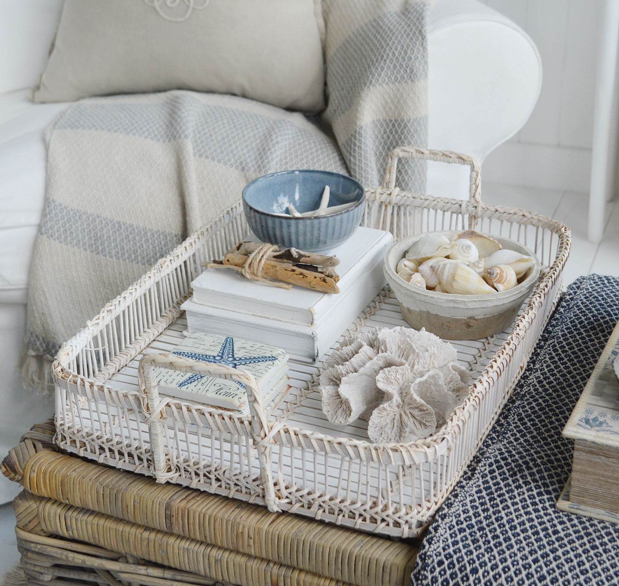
(1) Tell me the width of the bowl of seashells @ column 460, row 282 in the real world. (Unit: mm) Roughly is fine. Say it as you would aloud.
Solution: one hundred forty-eight millimetres
(2) Quick one: is the stone bowl @ column 457, row 306 under 300 millimetres wide? Write 1 for yes and 0 for no.
Solution: 1
(3) So how far away from us is the stone bowl @ column 457, row 306 in this picture, in mm? Roughly is fine. Say it as you would aloud.
Solution: one thousand forty-five millimetres
(4) what length is the blue ceramic bowl @ column 302, row 199
(Unit: mm) Roughly is fine. Say it as you would aloud.
Solution: one hundred twenty-eight millimetres
(5) What is the longest measurement of the driftwood bundle, in mm? Roughly is fine. Say it as you would aloud.
Solution: one hundred thirty-six millimetres
(6) Which of the white wicker basket @ column 299, row 426 and the blue ceramic bowl @ column 302, row 199 is at the front, depth-wise?
Solution: the white wicker basket
(7) How much is the width of the white wicker basket @ column 299, row 426, in mm? Roughly is fine. Say it as you would aloud.
Solution: two hundred ninety-one millimetres
